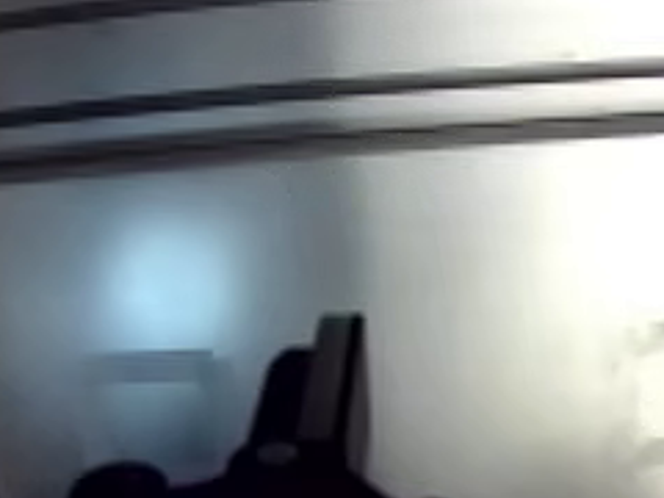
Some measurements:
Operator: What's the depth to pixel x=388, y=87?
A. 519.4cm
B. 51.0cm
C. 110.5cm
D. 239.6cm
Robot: B.
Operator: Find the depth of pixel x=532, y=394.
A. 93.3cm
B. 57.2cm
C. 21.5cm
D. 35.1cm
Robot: B.
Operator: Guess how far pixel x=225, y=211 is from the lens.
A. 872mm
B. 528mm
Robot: B.
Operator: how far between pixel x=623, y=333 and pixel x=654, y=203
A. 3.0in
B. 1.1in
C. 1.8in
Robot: A.
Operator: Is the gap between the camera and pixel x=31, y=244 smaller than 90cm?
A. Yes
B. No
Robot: A.
